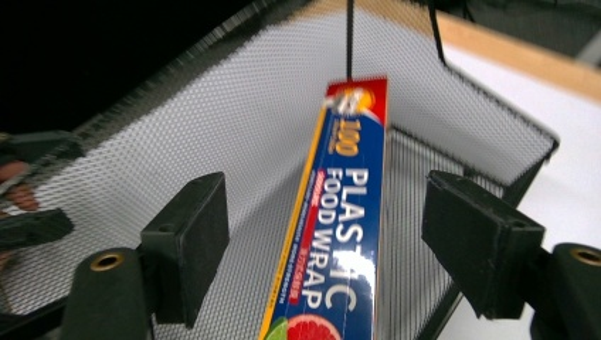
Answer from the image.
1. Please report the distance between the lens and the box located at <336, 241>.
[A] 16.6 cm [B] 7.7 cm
[A]
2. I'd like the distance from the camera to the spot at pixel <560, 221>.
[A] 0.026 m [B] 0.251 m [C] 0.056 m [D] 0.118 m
[B]
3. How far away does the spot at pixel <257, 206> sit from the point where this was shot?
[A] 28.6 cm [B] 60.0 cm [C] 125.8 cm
[A]
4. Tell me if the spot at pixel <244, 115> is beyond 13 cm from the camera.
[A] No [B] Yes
[B]
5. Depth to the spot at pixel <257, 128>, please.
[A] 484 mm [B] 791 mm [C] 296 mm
[C]
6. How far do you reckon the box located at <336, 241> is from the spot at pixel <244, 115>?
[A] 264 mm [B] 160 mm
[B]
